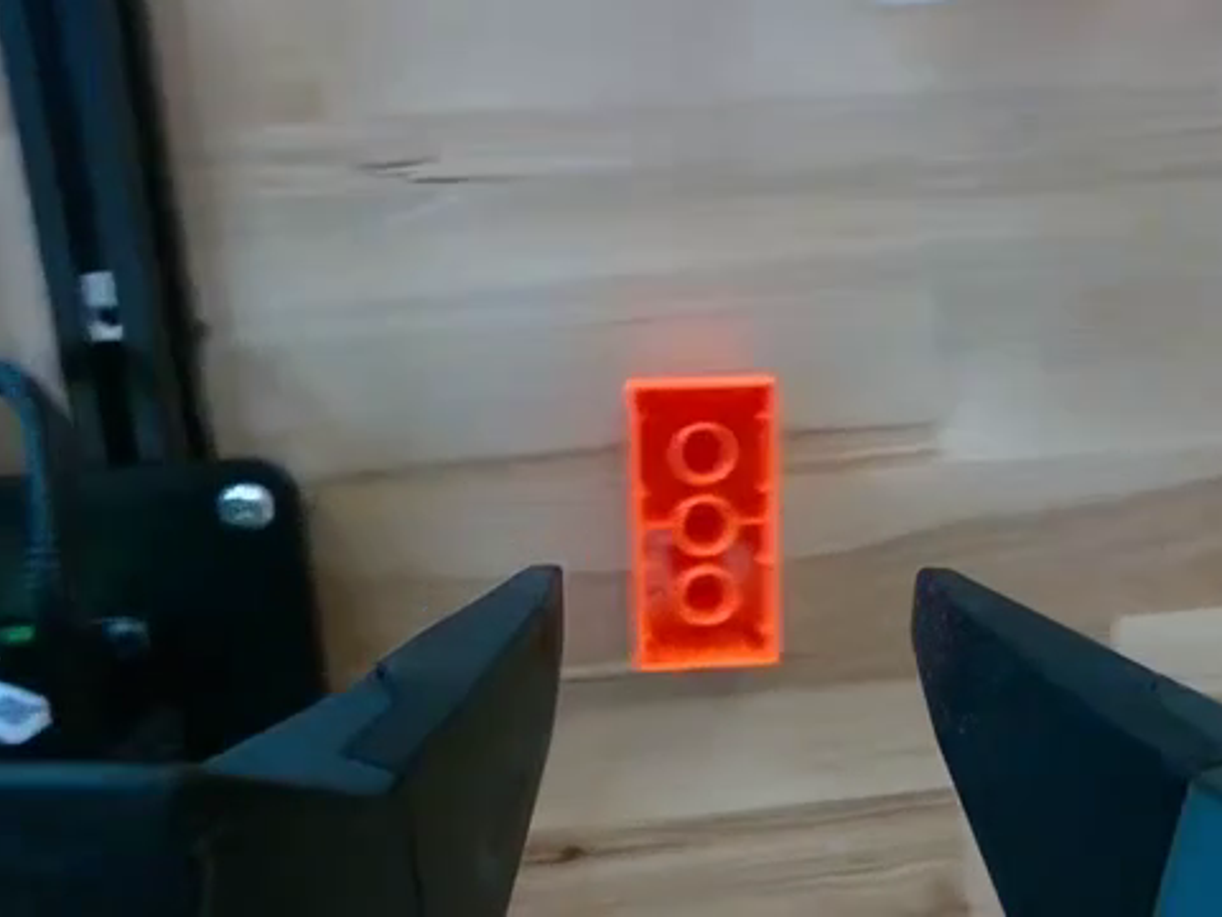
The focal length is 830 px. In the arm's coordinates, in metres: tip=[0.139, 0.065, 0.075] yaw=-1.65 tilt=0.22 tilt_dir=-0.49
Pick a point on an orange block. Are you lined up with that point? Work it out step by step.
Orange block: pixel (703, 457)
Spot straight below the gripper: (695, 504)
Error right in the image ≈ 0.002 m
Error up in the image ≈ 0.010 m
Image right, in the arm's axes = (cos(yaw), sin(yaw)) = (cos(-1.65), sin(-1.65)) = (-0.079, -0.997)
Image up, in the arm's axes = (-sin(yaw), cos(yaw)) = (0.997, -0.079)
Move = error right * image right + error up * image up = 0.002 * (-0.079, -0.997) + 0.010 * (0.997, -0.079) = (0.010, -0.003) m
Target = tip + move = (0.139, 0.065) + (0.010, -0.003) = (0.149, 0.062) m
Distance to move = sqrt(0.010^2 + (-0.003)^2) = 0.010 m
Lined up (within 0.02 m)? 0.010 < 0.02, so yes
